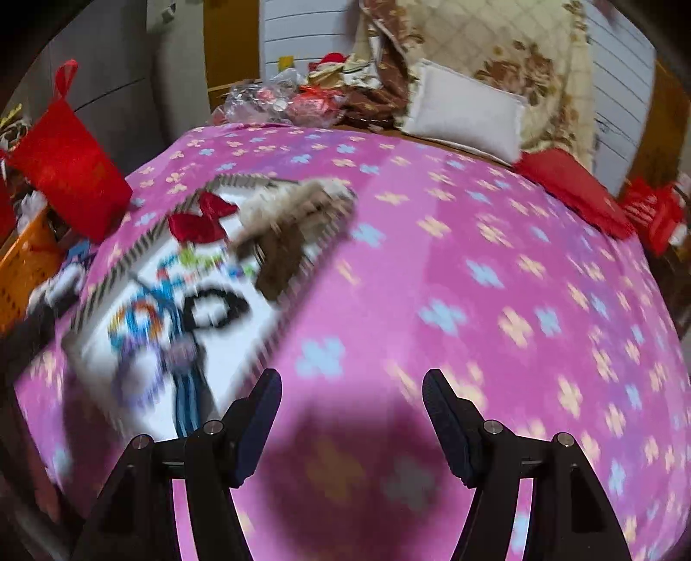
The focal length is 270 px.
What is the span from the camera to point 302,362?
20.8 cm

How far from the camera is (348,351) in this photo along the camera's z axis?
0.710ft

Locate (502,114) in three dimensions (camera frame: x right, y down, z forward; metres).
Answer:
(0.539, -0.672, 0.631)

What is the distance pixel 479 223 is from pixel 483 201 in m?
0.088

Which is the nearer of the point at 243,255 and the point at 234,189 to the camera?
the point at 243,255

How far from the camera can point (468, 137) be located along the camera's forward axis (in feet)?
2.175

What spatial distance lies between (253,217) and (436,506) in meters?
0.317

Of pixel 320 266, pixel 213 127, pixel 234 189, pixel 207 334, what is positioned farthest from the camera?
pixel 213 127

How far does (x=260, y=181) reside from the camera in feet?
1.095

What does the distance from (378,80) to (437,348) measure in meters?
0.932

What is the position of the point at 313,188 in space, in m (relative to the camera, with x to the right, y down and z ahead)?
(-0.034, -0.115, 0.242)

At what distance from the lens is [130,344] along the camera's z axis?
0.196 m

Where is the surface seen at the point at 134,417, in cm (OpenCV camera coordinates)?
(-18.5, 9.6, 15.9)

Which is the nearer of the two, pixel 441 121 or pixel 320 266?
pixel 320 266

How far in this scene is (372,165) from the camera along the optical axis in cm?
44.9

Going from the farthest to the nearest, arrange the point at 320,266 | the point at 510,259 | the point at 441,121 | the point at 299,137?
the point at 441,121 → the point at 299,137 → the point at 510,259 → the point at 320,266

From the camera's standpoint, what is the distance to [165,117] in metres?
1.033

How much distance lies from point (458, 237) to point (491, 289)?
0.301ft

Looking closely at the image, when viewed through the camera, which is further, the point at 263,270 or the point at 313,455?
the point at 263,270

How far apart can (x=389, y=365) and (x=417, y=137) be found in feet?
2.642

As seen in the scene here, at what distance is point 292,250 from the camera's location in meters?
0.243

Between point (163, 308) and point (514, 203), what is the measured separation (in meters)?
0.586

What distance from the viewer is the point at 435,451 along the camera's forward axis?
167 mm
